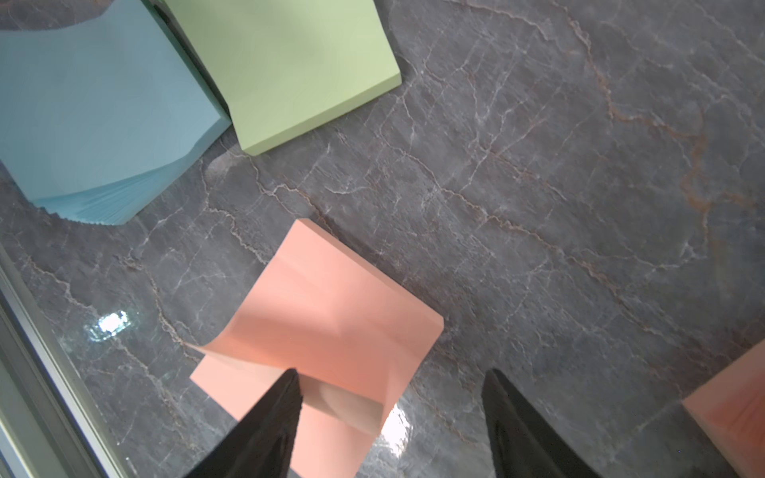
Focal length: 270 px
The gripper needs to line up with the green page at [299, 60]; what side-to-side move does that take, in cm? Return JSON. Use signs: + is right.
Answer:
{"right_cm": -4.1}
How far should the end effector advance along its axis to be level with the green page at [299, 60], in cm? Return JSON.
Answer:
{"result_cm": 7.3}
